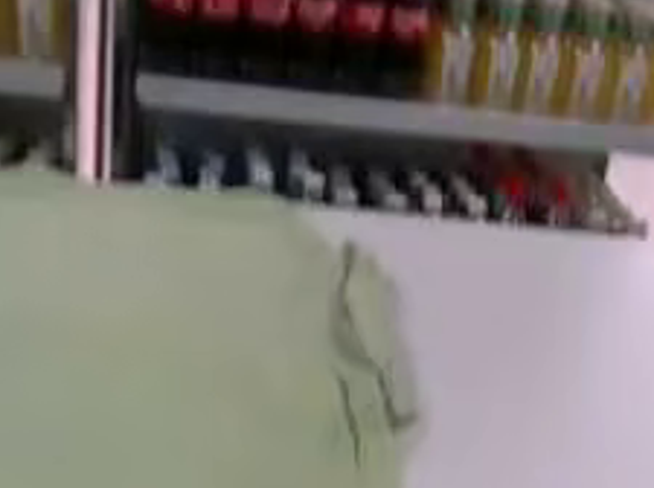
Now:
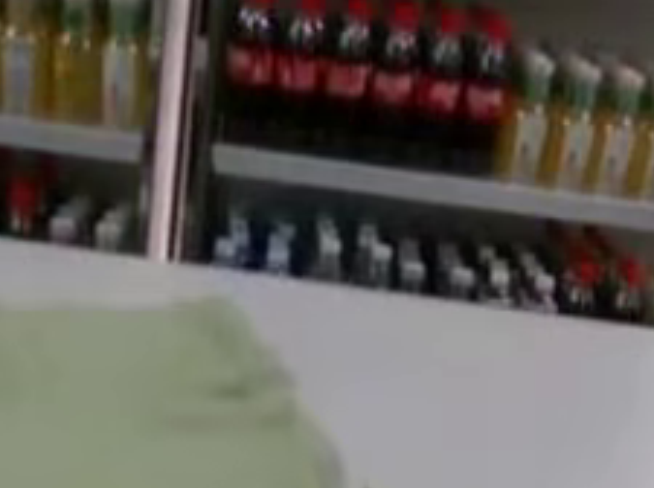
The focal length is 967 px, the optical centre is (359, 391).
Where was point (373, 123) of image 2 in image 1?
[299, 49]
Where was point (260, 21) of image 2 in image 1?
out of view
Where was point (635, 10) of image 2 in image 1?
out of view
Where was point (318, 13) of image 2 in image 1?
out of view
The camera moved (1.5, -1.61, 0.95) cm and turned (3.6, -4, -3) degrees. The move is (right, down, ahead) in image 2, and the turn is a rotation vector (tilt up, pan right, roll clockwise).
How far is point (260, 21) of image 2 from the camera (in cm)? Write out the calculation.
In image 1: out of view, so can't triangulate
Estimated depth ≈ 140.2 cm
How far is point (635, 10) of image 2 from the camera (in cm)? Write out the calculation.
In image 1: out of view, so can't triangulate
Estimated depth ≈ 172.2 cm
